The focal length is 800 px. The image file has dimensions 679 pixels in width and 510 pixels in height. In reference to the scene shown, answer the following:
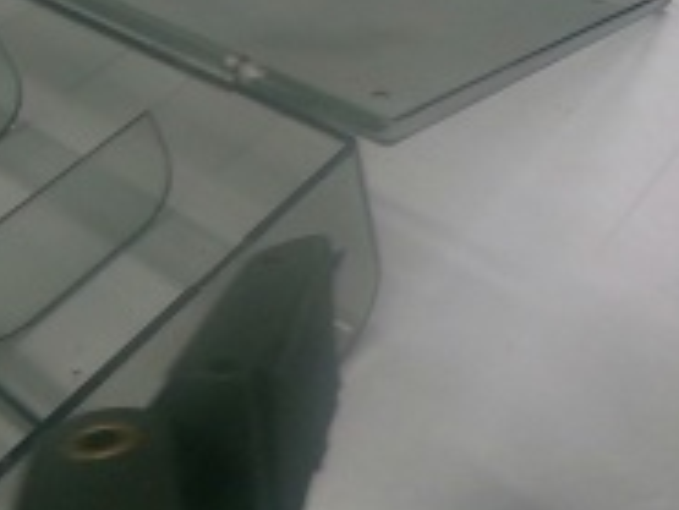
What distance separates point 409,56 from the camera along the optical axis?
0.699 feet

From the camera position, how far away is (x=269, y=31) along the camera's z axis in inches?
9.11

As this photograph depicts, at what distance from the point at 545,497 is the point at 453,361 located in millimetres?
32

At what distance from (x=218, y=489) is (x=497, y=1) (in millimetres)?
186

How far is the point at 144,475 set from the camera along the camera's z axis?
0.220ft

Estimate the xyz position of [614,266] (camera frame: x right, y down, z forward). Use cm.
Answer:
(5.7, 0.2, 15.8)

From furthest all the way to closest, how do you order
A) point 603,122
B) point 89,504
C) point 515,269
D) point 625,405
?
point 603,122
point 515,269
point 625,405
point 89,504

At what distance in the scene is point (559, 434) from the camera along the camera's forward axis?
0.449ft

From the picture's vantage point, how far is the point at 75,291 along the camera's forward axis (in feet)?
0.59

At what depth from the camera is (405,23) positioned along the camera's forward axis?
0.22 m

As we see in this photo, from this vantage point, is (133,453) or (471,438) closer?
(133,453)

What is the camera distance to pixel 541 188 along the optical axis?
0.17m

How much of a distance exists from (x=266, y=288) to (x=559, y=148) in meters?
0.11

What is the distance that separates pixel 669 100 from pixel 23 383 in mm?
157

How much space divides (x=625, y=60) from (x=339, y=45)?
7.7 cm

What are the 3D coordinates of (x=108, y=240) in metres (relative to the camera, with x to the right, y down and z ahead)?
(-0.051, -0.003, 0.188)

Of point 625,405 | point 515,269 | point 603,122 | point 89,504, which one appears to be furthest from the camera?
point 603,122

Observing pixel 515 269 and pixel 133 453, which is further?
pixel 515 269

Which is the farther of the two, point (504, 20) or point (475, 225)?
point (504, 20)

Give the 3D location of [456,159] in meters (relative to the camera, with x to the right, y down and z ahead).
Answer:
(0.028, -0.022, 0.186)

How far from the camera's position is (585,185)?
6.83 inches

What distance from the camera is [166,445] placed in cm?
7.0

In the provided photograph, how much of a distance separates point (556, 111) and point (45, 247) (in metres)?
0.12
